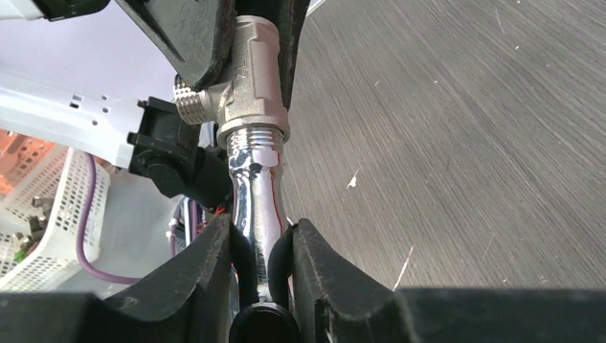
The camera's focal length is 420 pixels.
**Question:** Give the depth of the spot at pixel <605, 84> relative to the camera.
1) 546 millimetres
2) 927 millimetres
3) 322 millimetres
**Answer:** 3) 322 millimetres

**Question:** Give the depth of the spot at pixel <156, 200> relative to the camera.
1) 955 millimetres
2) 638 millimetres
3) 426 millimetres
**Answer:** 2) 638 millimetres

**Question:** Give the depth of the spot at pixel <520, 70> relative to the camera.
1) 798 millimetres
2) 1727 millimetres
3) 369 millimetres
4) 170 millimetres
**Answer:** 3) 369 millimetres

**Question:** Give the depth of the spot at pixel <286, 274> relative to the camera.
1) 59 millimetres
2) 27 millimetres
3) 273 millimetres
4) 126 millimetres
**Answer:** 4) 126 millimetres

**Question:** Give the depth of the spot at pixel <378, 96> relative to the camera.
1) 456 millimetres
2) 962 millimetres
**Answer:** 1) 456 millimetres

